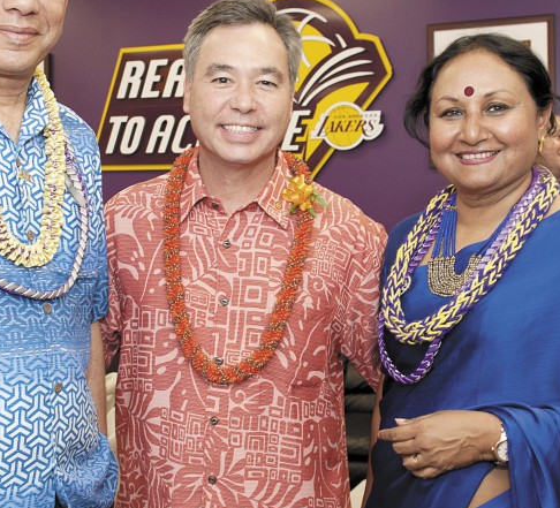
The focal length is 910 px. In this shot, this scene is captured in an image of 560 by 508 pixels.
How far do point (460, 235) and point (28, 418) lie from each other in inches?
35.9

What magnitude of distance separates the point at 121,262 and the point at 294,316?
1.26ft

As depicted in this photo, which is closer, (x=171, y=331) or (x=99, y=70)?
(x=171, y=331)

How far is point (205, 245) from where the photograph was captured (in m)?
1.84

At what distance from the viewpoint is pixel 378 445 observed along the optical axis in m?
1.84

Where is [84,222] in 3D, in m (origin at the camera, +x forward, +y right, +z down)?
(1.55, -0.33, -0.05)

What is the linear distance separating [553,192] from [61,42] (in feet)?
15.4

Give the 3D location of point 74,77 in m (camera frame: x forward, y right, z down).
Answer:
(5.81, -1.32, -1.13)

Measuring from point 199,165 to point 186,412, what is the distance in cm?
52

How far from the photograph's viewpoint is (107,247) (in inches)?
75.4

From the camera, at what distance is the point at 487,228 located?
1.77 meters

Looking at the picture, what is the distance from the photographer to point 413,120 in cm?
196

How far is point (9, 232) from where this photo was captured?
1.38 meters

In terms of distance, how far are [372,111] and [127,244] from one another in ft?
11.4

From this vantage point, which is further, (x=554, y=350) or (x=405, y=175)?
(x=405, y=175)

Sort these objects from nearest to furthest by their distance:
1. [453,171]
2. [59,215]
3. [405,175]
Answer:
1. [59,215]
2. [453,171]
3. [405,175]

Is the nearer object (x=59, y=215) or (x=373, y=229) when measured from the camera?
(x=59, y=215)

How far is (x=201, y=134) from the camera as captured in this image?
6.10ft

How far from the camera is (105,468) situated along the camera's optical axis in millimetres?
1547

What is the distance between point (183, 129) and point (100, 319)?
381 centimetres

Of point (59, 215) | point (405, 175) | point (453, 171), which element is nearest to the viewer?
point (59, 215)

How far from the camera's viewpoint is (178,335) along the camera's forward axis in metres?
1.79

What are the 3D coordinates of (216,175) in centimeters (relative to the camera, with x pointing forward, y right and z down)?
(187, -13, -16)
